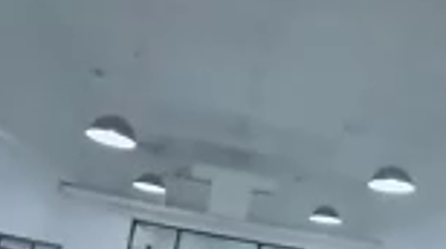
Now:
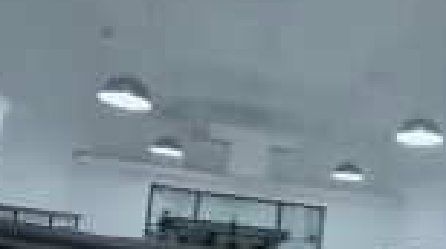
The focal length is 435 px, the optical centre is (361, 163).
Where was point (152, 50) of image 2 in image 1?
[139, 91]
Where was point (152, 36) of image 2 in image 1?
[140, 77]
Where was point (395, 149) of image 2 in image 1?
[369, 195]
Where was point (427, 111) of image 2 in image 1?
[399, 160]
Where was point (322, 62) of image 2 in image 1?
[303, 109]
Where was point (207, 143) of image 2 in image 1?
[189, 182]
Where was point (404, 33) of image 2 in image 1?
[379, 85]
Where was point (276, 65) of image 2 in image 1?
[258, 110]
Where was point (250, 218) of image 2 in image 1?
out of view
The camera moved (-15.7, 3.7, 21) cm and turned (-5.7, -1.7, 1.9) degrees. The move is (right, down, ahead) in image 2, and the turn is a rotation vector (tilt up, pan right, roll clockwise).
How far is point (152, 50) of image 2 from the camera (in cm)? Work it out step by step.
Match in image 1: (139, 91)
Lens distortion: too large to triangulate
Estimated depth ~ 531.3 cm
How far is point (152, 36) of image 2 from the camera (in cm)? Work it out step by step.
Match in image 1: (140, 77)
Lens distortion: too large to triangulate
Estimated depth ~ 501.5 cm
